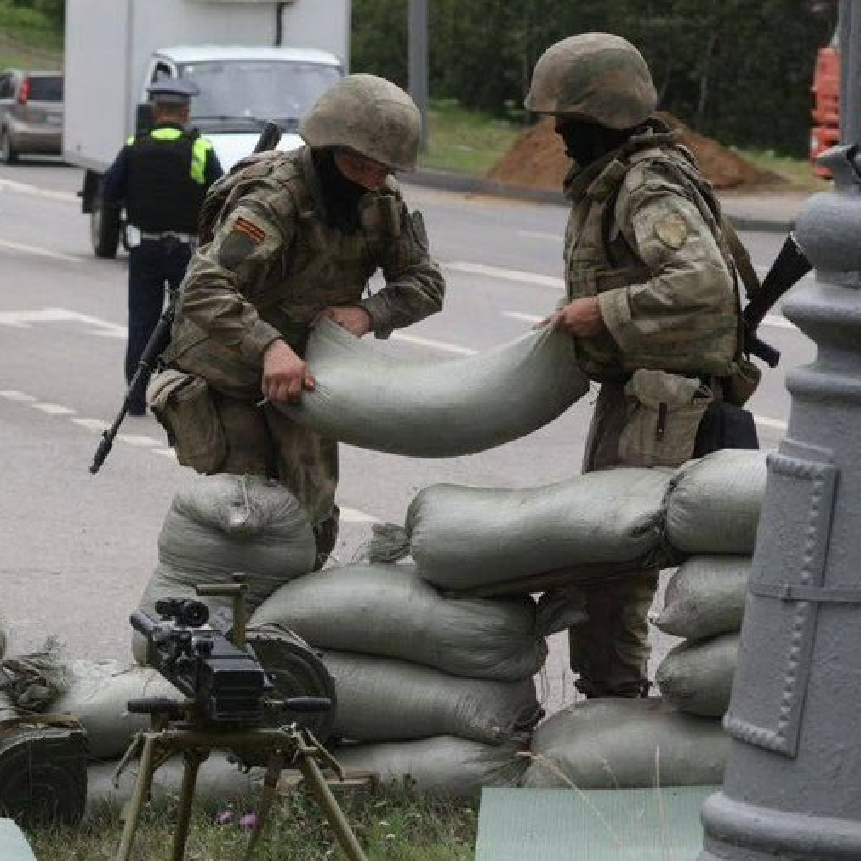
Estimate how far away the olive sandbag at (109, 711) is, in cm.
1051.8
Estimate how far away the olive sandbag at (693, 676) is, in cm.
982.2
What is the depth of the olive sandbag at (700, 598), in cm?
980.1
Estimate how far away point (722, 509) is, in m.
9.740
